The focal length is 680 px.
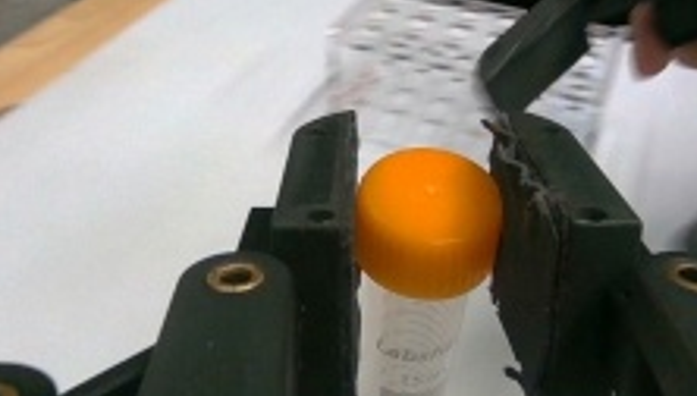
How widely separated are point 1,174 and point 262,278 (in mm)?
380

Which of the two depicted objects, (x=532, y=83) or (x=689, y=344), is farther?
(x=532, y=83)

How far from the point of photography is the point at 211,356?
0.198ft

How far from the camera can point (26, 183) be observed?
39.2 centimetres

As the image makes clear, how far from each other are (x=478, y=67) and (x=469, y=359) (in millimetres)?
156

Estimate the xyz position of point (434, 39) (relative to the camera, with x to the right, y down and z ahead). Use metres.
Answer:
(0.050, -0.092, 0.386)

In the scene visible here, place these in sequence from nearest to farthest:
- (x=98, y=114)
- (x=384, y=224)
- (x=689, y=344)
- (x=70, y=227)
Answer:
1. (x=689, y=344)
2. (x=384, y=224)
3. (x=70, y=227)
4. (x=98, y=114)

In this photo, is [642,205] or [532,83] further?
[642,205]

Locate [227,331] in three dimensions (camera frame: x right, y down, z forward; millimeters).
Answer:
(-11, 12, 63)

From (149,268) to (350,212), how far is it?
0.285 m

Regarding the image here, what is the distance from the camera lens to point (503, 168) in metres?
0.093

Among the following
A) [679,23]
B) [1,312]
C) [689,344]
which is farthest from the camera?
[1,312]

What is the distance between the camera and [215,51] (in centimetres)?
49.8

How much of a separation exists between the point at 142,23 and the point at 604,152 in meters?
0.356

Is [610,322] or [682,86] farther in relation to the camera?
[682,86]

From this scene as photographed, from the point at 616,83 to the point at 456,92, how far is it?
14.3cm

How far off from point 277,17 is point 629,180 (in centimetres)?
29.6

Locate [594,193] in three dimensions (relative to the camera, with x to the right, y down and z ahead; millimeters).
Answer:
(29, -1, 79)

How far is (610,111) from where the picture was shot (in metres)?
0.448

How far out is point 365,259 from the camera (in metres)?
0.093

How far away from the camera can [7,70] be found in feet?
1.685

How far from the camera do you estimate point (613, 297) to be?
2.99 inches

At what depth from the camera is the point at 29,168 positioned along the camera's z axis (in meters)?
0.402
